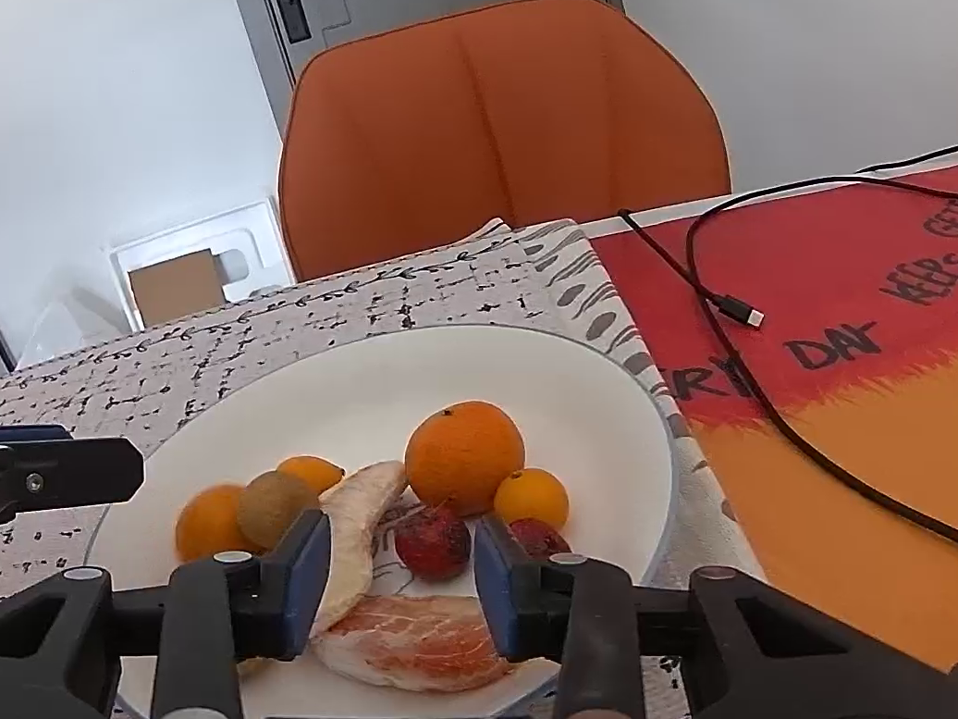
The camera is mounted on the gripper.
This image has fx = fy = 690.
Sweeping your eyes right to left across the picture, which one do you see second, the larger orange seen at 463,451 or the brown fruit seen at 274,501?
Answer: the brown fruit
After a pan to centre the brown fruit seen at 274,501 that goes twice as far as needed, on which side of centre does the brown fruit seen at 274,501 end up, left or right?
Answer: right
